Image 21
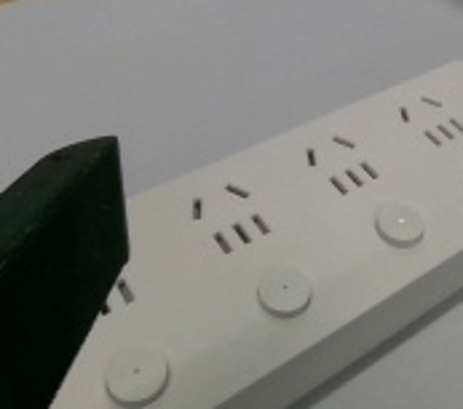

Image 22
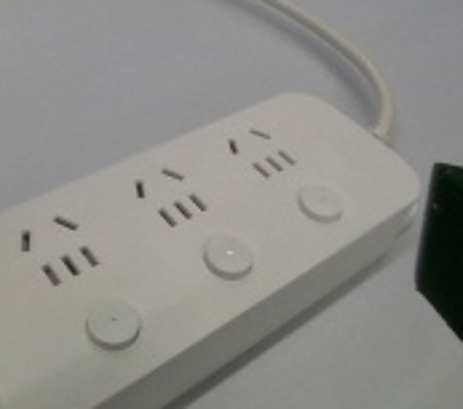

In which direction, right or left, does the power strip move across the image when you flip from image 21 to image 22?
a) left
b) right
a) left
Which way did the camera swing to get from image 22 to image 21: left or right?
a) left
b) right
a) left
